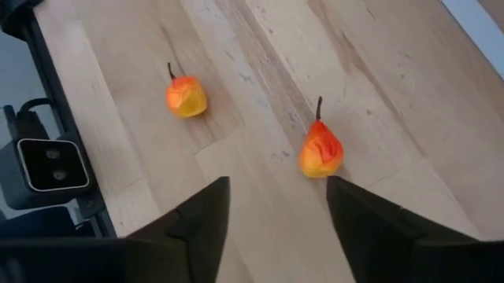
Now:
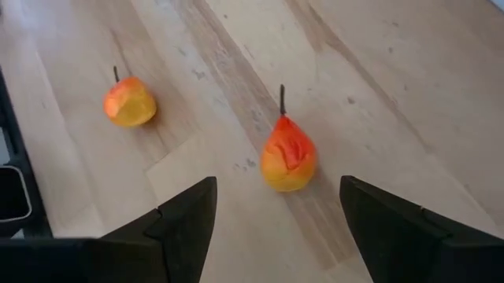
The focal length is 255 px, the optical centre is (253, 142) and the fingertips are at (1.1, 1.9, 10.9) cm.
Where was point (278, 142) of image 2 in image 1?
[316, 141]
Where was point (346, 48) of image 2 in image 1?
[369, 71]
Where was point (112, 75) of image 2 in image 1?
[164, 69]
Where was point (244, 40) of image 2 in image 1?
[286, 54]
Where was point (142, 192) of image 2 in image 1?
[190, 172]
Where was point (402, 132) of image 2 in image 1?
[405, 140]
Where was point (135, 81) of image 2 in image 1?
[193, 79]
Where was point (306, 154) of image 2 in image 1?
[337, 152]
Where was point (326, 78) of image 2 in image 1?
[351, 93]
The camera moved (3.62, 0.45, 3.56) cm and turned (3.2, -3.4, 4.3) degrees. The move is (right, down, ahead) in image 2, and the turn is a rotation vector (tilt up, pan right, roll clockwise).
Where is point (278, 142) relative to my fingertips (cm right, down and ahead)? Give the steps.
In image 1: (316, 141)
Lens distortion: small
Corrected for the turn = (316, 141) rotated by (-3.2, 3.4, -4.3) degrees = (333, 150)
Shift in x = 333 − 278 = 55 px
Pixels from centre = 333 − 253 = 80 px
Depth = (focal length × move right − pixels from centre × move ahead) / shift = (255 × 3.62 − 80 × 3.56) / 55 = (923.1 − 284.8) / 55 = 638.3 / 55 = 11.6 cm
Right of the camera = (x − centre x) × depth / focal length = (278 − 253) × 11.6 / 255 = 1.1 cm
Down from the camera = (y − centre y) × depth / focal length = (142 − 142) × 11.6 / 255 = 0.0 cm
Offset = (right, down, depth) − fingertips = (1.1, 0.0, 11.6) − (1.1, 1.9, 10.9) = (0.0, -1.9, 0.7) cm
Between the fingers? maybe
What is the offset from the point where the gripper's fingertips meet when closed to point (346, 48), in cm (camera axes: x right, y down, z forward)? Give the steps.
In image 1: (369, 71)
Lens distortion: small
Corrected for the turn = (369, 71) rotated by (-3.2, 3.4, -4.3) degrees = (381, 75)
Shift in x = 381 − 346 = 35 px
Pixels from centre = 381 − 253 = 128 px
Depth = (focal length × move right − pixels from centre × move ahead) / shift = (255 × 3.62 − 128 × 3.56) / 35 = (923.1 − 455.68) / 35 = 467.42 / 35 = 13.4 cm
Right of the camera = (x − centre x) × depth / focal length = (346 − 253) × 13.4 / 255 = 4.9 cm
Down from the camera = (y − centre y) × depth / focal length = (48 − 142) × 13.4 / 255 = -4.9 cm
Offset = (right, down, depth) − fingertips = (4.9, -4.9, 13.4) − (1.1, 1.9, 10.9) = (3.8, -6.8, 2.5) cm
Between the fingers? no
